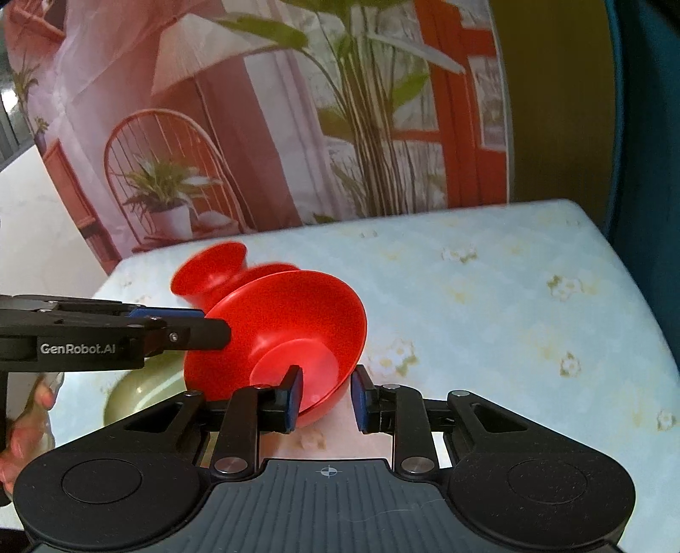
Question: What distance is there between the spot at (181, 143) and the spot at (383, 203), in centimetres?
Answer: Roughly 42.0 centimetres

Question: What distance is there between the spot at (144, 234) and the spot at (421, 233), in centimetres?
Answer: Roughly 73.0 centimetres

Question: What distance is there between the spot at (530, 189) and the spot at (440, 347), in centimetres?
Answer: Roughly 35.4 centimetres

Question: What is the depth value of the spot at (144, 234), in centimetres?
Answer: Roughly 77.0 centimetres

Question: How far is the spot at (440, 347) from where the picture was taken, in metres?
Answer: Roughly 0.272 metres

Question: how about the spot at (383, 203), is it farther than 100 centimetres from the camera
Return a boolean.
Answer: False

